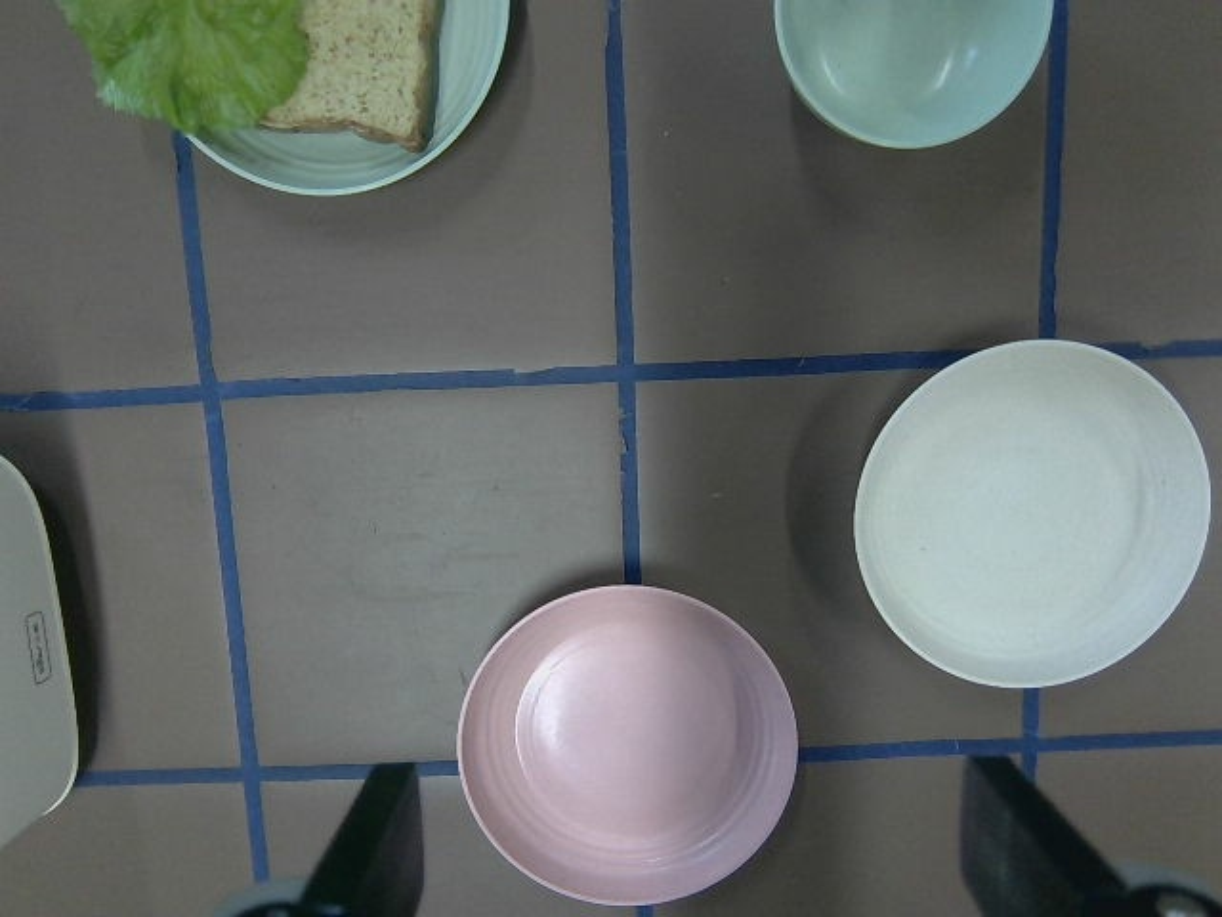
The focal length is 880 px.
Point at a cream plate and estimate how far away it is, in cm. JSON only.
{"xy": [1032, 512], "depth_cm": 51.8}
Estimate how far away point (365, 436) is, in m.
0.520
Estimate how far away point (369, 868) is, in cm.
11.8
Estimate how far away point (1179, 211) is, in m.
0.499
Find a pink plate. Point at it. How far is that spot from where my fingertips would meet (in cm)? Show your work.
Where the fingertips would meet: at (684, 778), depth: about 16.0 cm
Pink plate: at (629, 742), depth: about 54.8 cm
Forward = object depth - fingertip depth = 54.8 - 16.0 = 38.8 cm
Right of the fingertips: about -0.6 cm
Down from the fingertips: about 11.9 cm
Straight-line distance = sqrt(forward^2 + right^2 + down^2) = sqrt(38.8^2 + (-0.6)^2 + 11.9^2) = 40.6 cm
